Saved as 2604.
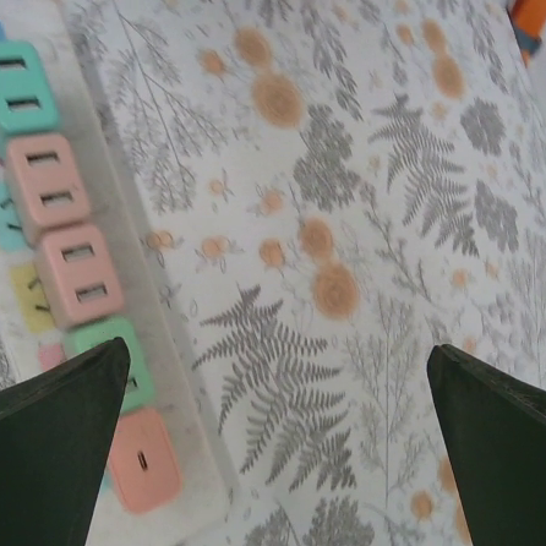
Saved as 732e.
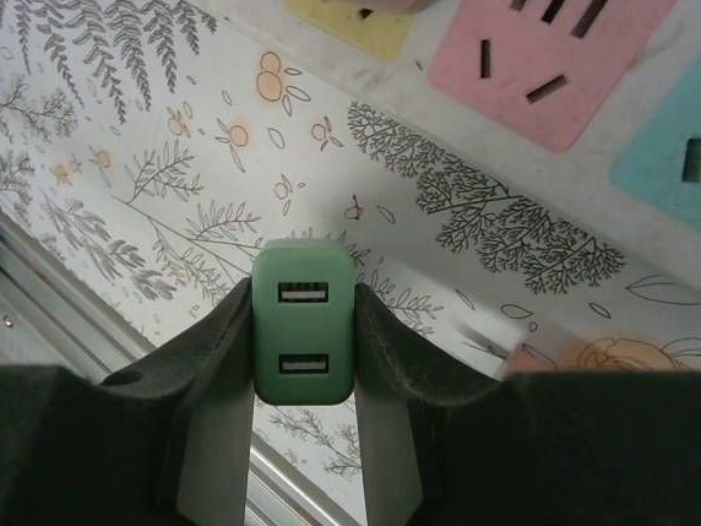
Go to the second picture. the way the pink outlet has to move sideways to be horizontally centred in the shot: left.
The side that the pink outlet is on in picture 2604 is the left.
